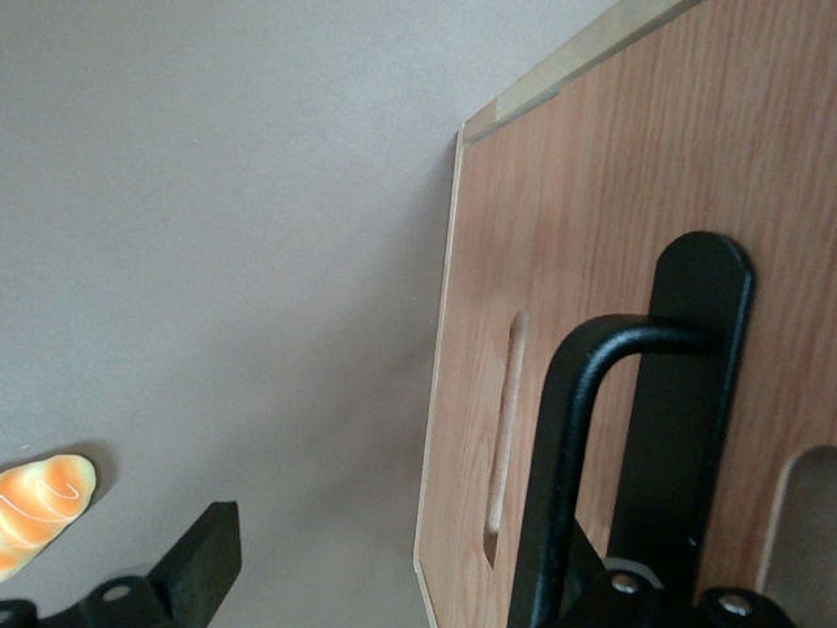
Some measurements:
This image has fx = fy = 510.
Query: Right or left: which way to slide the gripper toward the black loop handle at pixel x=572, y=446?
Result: right
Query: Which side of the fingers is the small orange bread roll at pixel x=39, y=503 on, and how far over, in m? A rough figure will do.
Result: 0.22 to the left
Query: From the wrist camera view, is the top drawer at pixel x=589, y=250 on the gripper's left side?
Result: No
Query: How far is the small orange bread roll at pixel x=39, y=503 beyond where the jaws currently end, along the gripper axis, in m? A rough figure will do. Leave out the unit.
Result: 0.14
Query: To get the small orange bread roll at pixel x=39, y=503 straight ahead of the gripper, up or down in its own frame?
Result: down
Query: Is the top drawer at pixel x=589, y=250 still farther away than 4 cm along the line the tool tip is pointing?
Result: No
